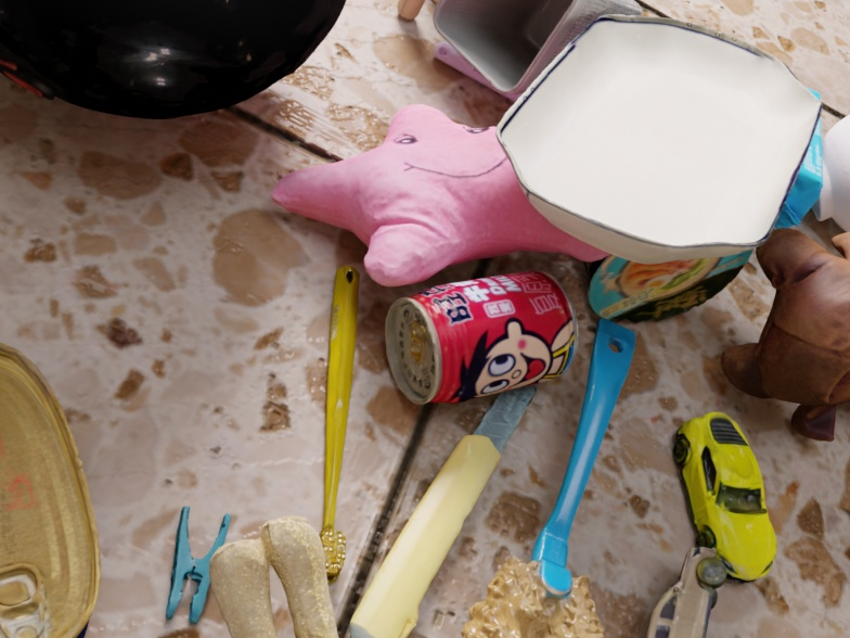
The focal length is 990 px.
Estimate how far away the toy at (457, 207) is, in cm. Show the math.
Edges: (272, 192), (604, 255)
Actual span ≈ 20.7 cm
Apparent span = sqrt((604 - 272)^2 + (255 - 192)^2) = 338 px
Depth = focal length * actual span / apparent span = 990 * 20.7 / 338 = 60.6 cm
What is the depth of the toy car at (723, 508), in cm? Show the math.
Edges: (703, 415), (748, 581)
Actual span ≈ 10.4 cm
Apparent span = sqrt((748 - 703)^2 + (581 - 415)^2) = 172 px
Depth = focal length * actual span / apparent span = 990 * 10.4 / 172 = 59.9 cm
